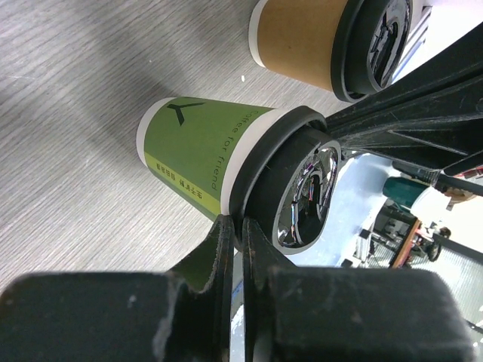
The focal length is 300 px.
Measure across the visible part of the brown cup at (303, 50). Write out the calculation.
True span ≈ 12.3 cm
Edges: (250, 50), (401, 50)
Apparent span = 401 − 250 = 151 px
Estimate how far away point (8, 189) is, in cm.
16.0
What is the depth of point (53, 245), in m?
0.19
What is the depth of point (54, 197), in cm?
18.0
